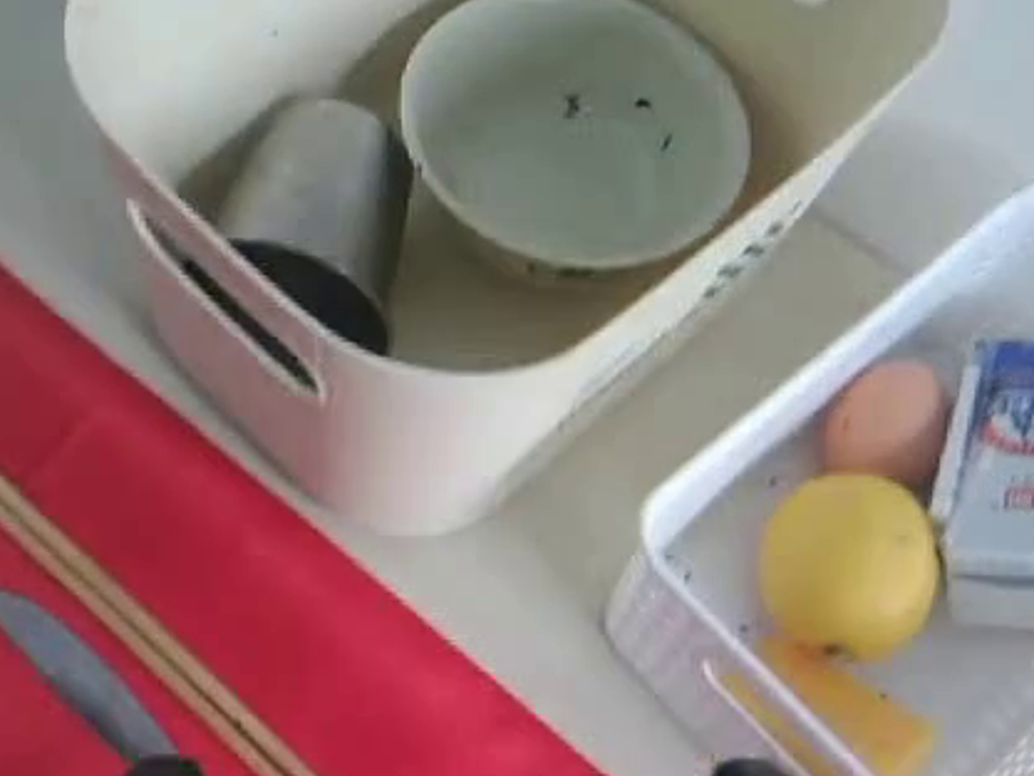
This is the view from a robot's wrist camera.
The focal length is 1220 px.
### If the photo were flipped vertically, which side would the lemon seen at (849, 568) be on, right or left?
right

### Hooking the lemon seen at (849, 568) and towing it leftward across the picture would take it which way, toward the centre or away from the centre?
toward the centre

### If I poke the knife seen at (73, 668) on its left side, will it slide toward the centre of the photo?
yes

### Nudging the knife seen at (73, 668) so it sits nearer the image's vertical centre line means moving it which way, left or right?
right

